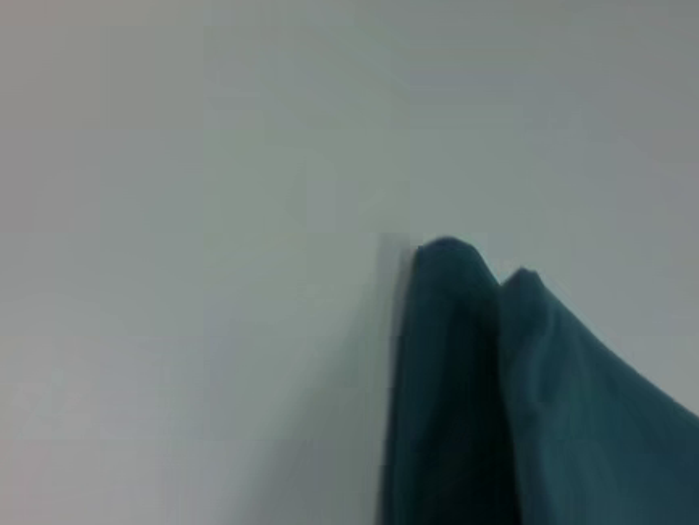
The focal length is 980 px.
I'd like the distance from the camera to point x=599, y=262.

I'd estimate 41.1 centimeters.

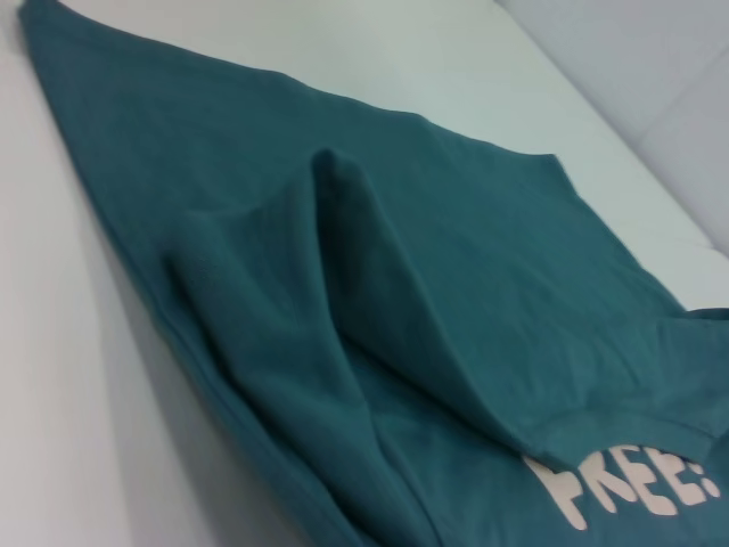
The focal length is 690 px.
I'd like the distance from the camera to point x=370, y=416.

I'd estimate 29.0 centimeters.

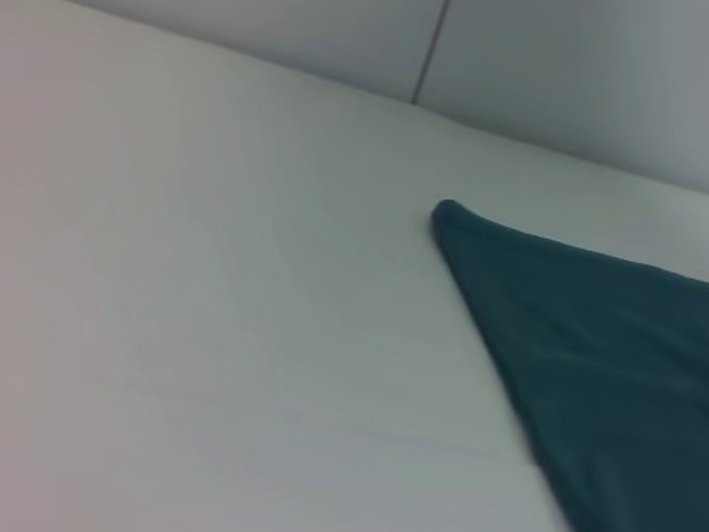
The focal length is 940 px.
I'd like the distance from the camera to point x=366, y=291.

I'd estimate 49.6 centimeters.

